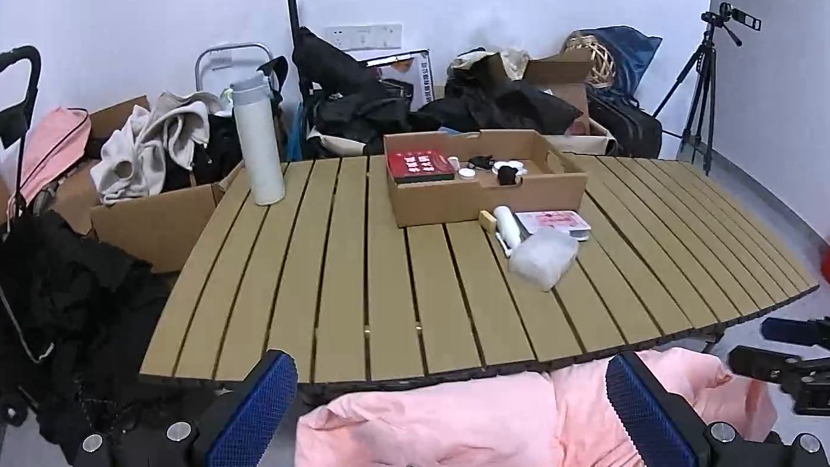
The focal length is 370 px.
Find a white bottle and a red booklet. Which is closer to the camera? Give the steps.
White bottle: pixel (259, 136), depth ≈ 50.0 cm
Red booklet: pixel (421, 164), depth ≈ 62.0 cm
Depths: 50.0 < 62.0
Closer to the camera: white bottle
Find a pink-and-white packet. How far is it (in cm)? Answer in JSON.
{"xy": [553, 221], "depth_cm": 53.3}
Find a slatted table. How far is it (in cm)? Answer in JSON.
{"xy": [346, 297], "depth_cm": 41.8}
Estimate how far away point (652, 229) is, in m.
0.573
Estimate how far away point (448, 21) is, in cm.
101.1
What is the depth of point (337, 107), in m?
0.778
